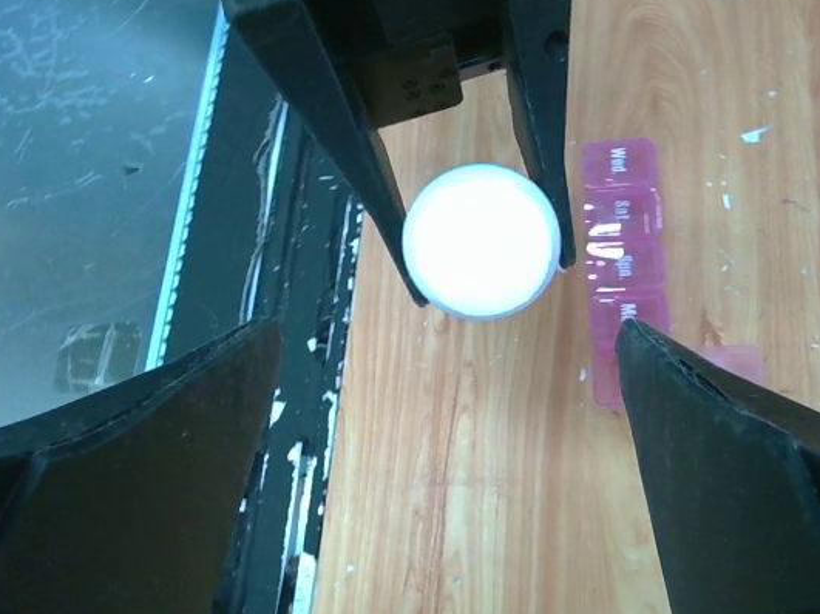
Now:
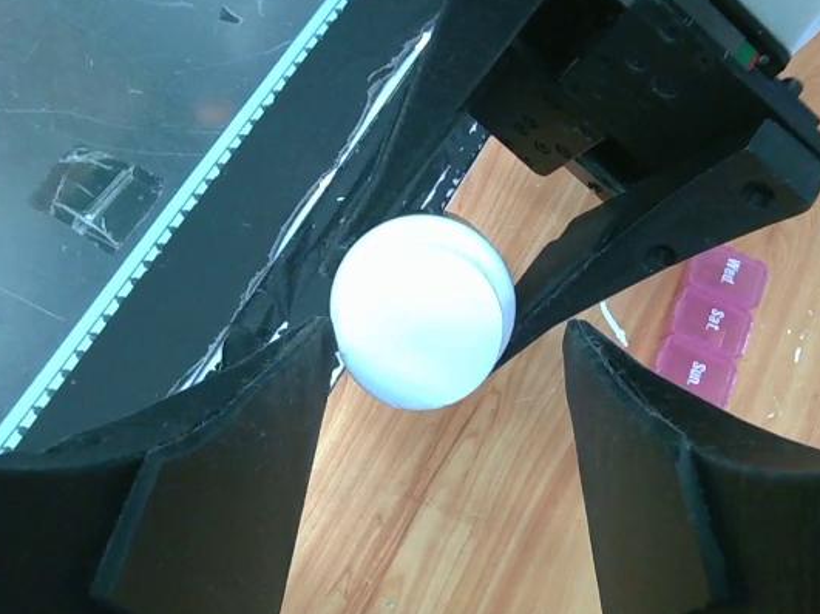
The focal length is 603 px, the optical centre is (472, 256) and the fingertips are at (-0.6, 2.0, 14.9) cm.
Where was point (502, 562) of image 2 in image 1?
[536, 505]
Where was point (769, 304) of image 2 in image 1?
[680, 168]
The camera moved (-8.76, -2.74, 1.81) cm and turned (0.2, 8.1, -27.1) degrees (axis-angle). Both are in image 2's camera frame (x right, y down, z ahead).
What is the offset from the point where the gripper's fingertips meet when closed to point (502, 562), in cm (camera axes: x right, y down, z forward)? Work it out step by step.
Same point in image 1: (536, 505)
Lens distortion: small
Corrected for the turn = (536, 505) rotated by (-0.2, -8.1, 27.1) degrees = (332, 491)
Shift in x = 332 - 502 = -170 px
Pixels from centre = 332 - 472 = -140 px
Depth = (focal length × move right - pixels from centre × move ahead) / shift = (603 × (-8.76) - (-140) × 1.81) / (-170) = (-5282.28 - (-253.4)) / (-170) = -5028.88 / (-170) = 29.6 cm
Right of the camera ≈ 1.5 cm
Down from the camera ≈ 15.2 cm
Offset = (right, down, depth) - fingertips = (1.5, 15.2, 29.6) - (-0.6, 2.0, 14.9) = (2.1, 13.2, 14.7) cm
Is that point where the fingertips would close? no
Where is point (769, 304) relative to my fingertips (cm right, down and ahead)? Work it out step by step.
Same point in image 1: (680, 168)
Lens distortion: small
Corrected for the turn = (680, 168) rotated by (-0.2, -8.1, 27.1) degrees = (607, 254)
Shift in x = 607 - 769 = -162 px
Pixels from centre = 607 - 472 = 135 px
Depth = (focal length × move right - pixels from centre × move ahead) / shift = (603 × (-8.76) - 135 × 1.81) / (-162) = (-5282.28 - 244.35) / (-162) = -5526.63 / (-162) = 34.1 cm
Right of the camera ≈ 17.0 cm
Down from the camera ≈ 2.7 cm
Offset = (right, down, depth) - fingertips = (17.0, 2.7, 34.1) - (-0.6, 2.0, 14.9) = (17.6, 0.7, 19.2) cm
Is that point where the fingertips would close? no
